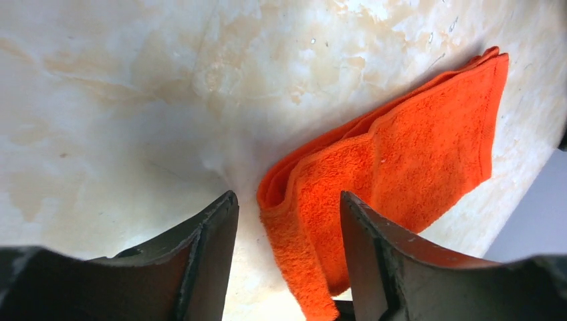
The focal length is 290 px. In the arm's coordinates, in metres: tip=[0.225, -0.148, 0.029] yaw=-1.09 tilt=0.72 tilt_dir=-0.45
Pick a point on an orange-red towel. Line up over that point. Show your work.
Orange-red towel: pixel (414, 154)
Where the gripper would land: (285, 195)
Error right in the picture ≈ 0.119 m
Error up in the picture ≈ -0.009 m (measured parallel to the ground, though from here the point appears above the landing spot)
Picture right, in the arm's axes = (cos(yaw), sin(yaw)) = (cos(-1.09), sin(-1.09)) = (0.462, -0.887)
Picture up, in the arm's axes = (-sin(yaw), cos(yaw)) = (0.887, 0.462)
Move = error right × picture right + error up × picture up = 0.119 × (0.462, -0.887) + (-0.009) × (0.887, 0.462) = (0.047, -0.110) m
Target = tip + move = (0.225, -0.148) + (0.047, -0.110) = (0.272, -0.258) m
Distance to move = √(0.047² + (-0.110)²) = 0.120 m
Lined up before the move (within 0.02 m)? 0.120 ≥ 0.02, so no
